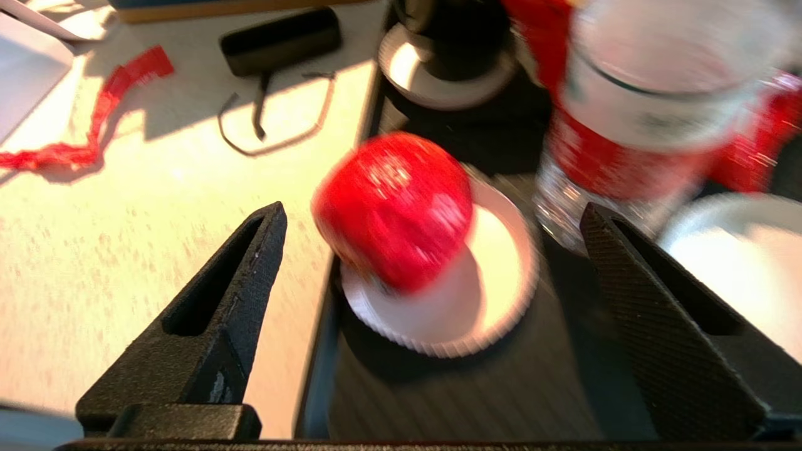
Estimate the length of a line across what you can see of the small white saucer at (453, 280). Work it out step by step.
Real span ≈ 11.5 cm
Opposite edges: (376, 332), (528, 230)
Span in the image = √((528 - 376)² + (332 - 230)²) = 183 px
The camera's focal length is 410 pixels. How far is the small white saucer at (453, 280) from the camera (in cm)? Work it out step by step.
Distance = focal length × real span / span in the image = 410 × 11.5 / 183 = 25.8 cm
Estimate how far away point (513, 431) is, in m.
0.204
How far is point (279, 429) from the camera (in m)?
0.222
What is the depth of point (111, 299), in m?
0.277
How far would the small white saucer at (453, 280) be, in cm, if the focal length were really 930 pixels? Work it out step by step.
Distance = focal length × real span / span in the image = 930 × 11.5 / 183 = 58.4 cm
